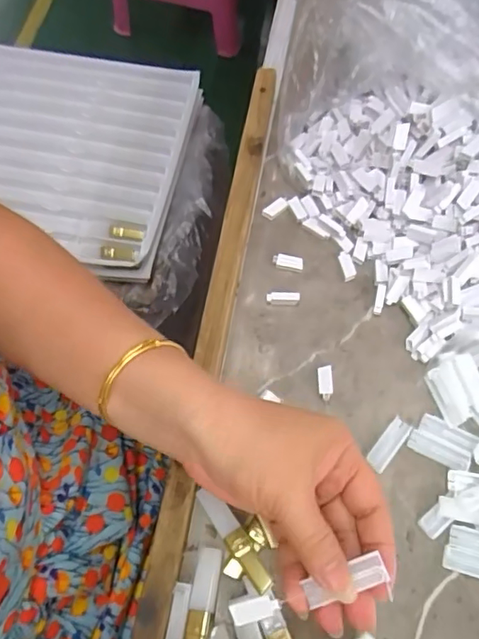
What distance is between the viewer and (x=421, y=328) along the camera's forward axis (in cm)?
39.4

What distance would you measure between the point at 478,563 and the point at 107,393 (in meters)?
0.257

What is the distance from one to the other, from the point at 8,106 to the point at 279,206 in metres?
0.489

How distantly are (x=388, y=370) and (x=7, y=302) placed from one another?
0.263 meters

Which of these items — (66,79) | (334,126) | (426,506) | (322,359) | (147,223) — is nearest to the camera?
(426,506)

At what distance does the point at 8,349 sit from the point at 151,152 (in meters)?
0.460

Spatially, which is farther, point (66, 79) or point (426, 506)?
point (66, 79)

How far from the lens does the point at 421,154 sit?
1.381 ft

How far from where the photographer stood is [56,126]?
718mm

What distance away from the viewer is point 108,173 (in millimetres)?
689

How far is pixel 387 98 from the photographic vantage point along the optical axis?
0.443 metres

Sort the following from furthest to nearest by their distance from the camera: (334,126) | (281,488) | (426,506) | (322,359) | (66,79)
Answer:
(66,79), (334,126), (322,359), (426,506), (281,488)

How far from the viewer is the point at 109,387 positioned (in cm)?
28.3

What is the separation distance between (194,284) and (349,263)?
0.279m

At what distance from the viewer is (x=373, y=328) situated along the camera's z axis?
1.335 ft

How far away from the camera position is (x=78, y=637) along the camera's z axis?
1.175ft

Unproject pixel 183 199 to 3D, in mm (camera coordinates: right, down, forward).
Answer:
(-72, -153, 688)

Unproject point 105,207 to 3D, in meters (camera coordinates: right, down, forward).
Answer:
(-0.165, -0.137, 0.661)

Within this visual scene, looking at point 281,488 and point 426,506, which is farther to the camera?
point 426,506

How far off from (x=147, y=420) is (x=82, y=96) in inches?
24.04

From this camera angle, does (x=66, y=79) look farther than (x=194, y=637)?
Yes

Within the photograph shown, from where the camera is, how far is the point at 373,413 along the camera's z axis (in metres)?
0.373

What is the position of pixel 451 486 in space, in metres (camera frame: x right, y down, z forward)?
(0.143, 0.114, 0.350)
